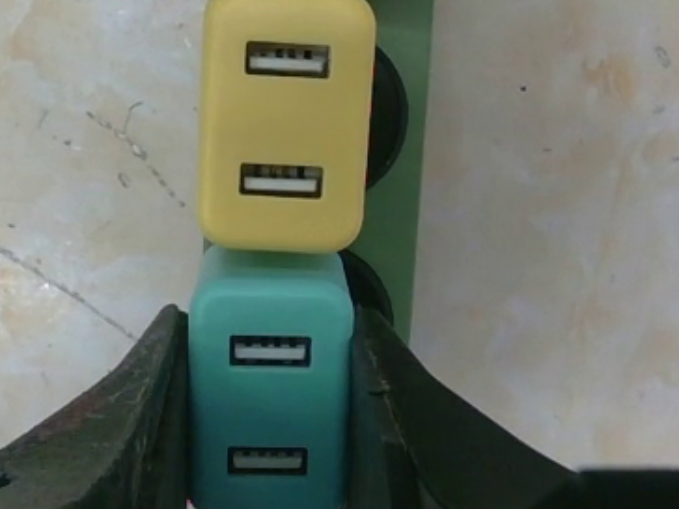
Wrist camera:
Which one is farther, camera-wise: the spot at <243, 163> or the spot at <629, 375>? the spot at <629, 375>
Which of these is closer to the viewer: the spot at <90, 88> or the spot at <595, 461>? the spot at <90, 88>
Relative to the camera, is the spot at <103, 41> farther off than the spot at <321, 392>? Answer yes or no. yes
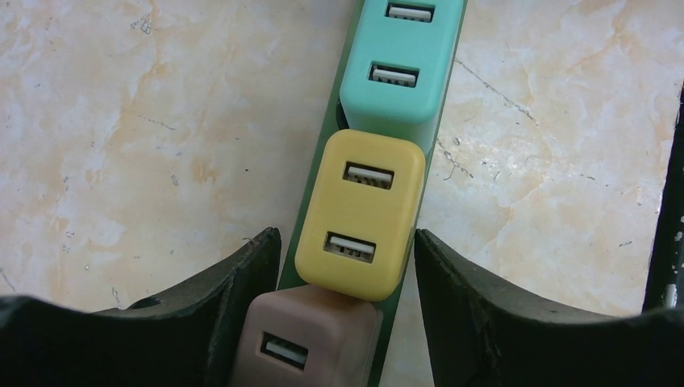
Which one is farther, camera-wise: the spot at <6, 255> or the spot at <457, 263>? the spot at <6, 255>
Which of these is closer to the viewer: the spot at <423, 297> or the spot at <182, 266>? the spot at <423, 297>
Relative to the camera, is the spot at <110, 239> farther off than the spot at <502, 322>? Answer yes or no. yes
